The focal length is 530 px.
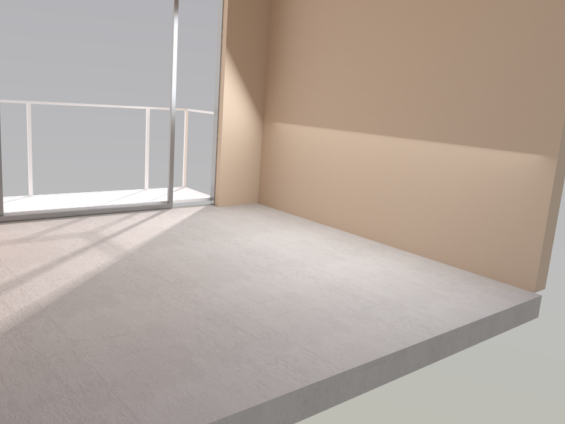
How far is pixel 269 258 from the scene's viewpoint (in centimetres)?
440

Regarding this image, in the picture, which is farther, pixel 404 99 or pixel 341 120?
pixel 341 120

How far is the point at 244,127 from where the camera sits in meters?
6.26

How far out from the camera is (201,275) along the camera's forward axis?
387 cm

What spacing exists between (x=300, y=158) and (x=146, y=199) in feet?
5.92

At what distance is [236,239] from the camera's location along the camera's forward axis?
4.89 metres

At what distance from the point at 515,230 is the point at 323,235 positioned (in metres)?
1.83

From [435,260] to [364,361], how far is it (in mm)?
2150

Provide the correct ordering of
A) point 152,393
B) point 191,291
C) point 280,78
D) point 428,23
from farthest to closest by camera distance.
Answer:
point 280,78
point 428,23
point 191,291
point 152,393

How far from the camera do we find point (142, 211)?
5.74 metres

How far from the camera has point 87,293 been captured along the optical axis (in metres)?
3.39

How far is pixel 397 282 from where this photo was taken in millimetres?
4026

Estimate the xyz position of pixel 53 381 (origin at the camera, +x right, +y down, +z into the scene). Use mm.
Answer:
(-1017, 752, 2372)

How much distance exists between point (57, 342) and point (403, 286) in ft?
7.81

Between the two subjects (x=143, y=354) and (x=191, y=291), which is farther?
(x=191, y=291)

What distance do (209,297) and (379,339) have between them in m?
1.13

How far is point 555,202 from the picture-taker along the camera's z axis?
392 cm

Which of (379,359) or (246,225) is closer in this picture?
(379,359)

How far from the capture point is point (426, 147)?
465 cm

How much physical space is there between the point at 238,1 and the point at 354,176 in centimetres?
237

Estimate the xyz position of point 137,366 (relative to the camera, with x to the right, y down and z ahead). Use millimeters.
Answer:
(-695, 736, 2555)

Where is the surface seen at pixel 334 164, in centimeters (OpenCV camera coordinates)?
(54, -49, 553)

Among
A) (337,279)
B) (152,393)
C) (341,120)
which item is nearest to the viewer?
(152,393)
